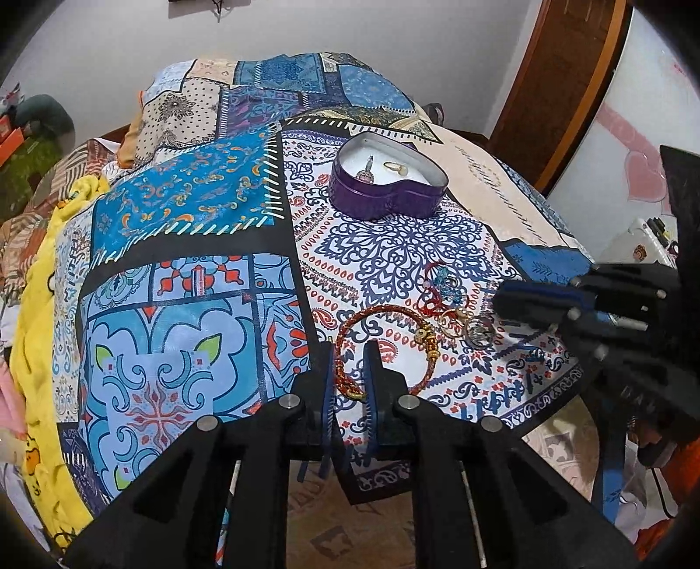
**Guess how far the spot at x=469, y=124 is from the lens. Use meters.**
Around 1.772 metres.

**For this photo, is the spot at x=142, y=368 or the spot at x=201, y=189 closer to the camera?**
The spot at x=142, y=368.

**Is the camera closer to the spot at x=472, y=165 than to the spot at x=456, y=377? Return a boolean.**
False

